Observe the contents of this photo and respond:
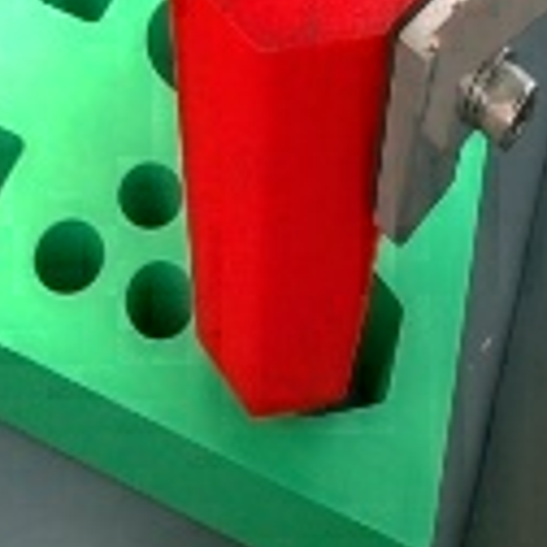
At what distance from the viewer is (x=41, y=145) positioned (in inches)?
9.25

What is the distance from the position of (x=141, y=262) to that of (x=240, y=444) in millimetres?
56

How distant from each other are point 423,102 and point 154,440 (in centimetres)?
12.4

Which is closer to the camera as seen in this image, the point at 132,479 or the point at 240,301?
the point at 240,301

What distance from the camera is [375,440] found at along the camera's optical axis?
0.668 feet

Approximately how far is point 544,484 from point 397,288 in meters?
0.070

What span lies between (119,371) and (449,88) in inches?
4.92

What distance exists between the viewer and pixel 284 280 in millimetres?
157

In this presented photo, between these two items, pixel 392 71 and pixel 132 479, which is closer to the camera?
pixel 392 71

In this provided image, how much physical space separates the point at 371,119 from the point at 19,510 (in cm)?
16.7

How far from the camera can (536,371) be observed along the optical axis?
25.8 centimetres

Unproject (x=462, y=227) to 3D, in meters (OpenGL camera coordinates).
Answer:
(0.068, 0.012, -0.243)

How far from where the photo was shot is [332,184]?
5.51 inches

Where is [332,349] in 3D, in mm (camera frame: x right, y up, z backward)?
(15, -15, -179)

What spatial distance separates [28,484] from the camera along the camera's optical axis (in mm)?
236

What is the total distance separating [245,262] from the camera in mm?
154

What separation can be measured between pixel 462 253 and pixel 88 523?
0.479 feet

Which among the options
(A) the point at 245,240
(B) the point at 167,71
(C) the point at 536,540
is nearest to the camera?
(A) the point at 245,240

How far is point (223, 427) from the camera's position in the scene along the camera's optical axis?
200 millimetres

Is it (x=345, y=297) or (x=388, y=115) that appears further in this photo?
(x=345, y=297)

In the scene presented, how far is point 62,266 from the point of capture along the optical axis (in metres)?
0.235

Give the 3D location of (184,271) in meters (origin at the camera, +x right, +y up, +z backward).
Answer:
(-0.029, 0.001, -0.221)

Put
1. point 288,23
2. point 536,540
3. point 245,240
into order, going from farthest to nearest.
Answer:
point 536,540, point 245,240, point 288,23
